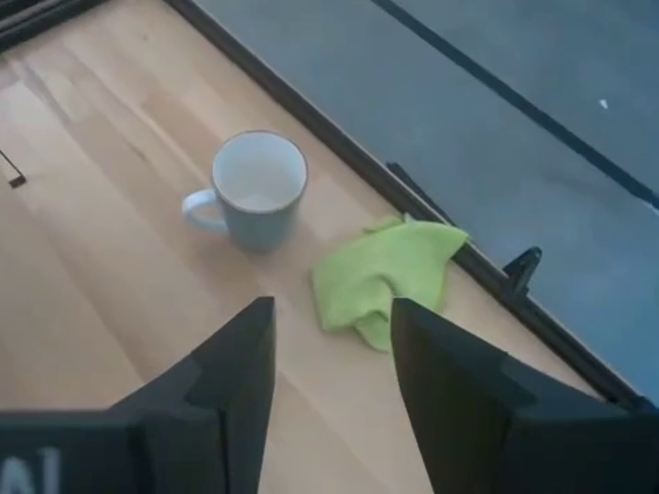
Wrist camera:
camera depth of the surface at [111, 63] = 60 cm.
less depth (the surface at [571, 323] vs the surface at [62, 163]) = The surface at [62, 163].
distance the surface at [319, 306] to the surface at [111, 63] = 45 cm.
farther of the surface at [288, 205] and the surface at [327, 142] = The surface at [327, 142].
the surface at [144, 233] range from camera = 51 cm.
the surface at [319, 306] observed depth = 49 cm.
